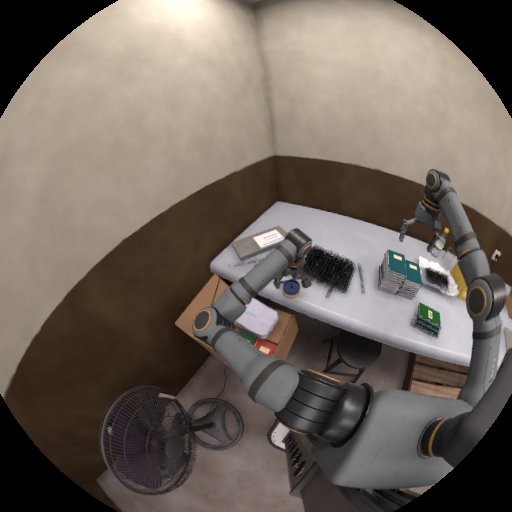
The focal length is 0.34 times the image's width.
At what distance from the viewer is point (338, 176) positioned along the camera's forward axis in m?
1.013

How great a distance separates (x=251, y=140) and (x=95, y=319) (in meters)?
1.220

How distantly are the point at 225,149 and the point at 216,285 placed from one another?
2.337 feet

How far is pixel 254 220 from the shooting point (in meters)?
1.232

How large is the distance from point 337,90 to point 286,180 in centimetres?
79.0

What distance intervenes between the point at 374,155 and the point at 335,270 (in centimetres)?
77.8

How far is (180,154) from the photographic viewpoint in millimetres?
589

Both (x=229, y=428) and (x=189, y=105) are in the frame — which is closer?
(x=189, y=105)

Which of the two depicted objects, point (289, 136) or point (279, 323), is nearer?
point (279, 323)

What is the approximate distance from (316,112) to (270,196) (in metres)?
0.733

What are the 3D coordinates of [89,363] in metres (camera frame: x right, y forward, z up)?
(-0.722, 0.403, -0.466)

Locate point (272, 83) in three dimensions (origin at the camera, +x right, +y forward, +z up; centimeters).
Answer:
(11.1, 76.7, 116.2)

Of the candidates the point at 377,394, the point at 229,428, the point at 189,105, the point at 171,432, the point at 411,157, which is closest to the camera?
the point at 377,394

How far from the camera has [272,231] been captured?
102.0cm

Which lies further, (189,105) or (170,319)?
(170,319)

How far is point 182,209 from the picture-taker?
2.305ft

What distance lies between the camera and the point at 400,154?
0.663m

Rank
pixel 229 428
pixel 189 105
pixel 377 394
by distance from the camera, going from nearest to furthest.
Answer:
pixel 377 394, pixel 189 105, pixel 229 428

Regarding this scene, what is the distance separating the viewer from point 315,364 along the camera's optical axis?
1100 mm

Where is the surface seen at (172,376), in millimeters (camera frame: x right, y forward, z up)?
(-570, 902, -823)

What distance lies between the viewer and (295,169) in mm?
1159

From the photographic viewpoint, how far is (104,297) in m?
0.475

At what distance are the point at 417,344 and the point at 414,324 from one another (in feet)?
0.298
